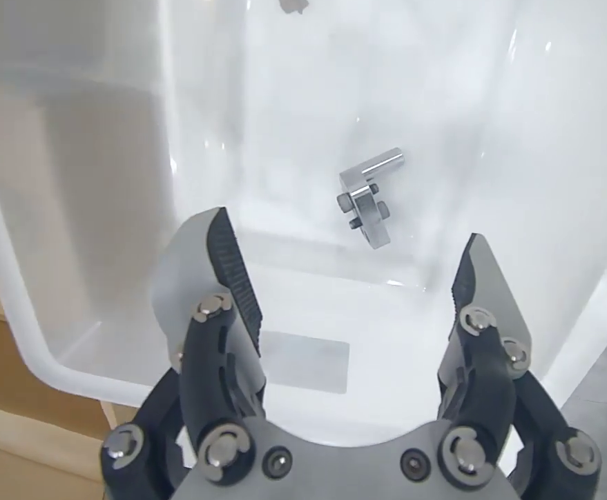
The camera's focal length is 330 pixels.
Tell me how far into the scene the surface at (347, 151) sits, measured from the camera. [inches]
6.7 inches.
Tell me how far into the scene the surface at (117, 75) sits, measured from the camera. [inches]
5.5 inches.
Tell me how far into the scene the surface at (378, 318) sits, measured from the camera. [inches]
8.8 inches.
Tell me how far into the scene the surface at (123, 210) sits, measured from the camera. [inches]
6.5 inches.
Tell me how far into the scene the surface at (77, 145) sits, measured from the camera. [inches]
5.1 inches.
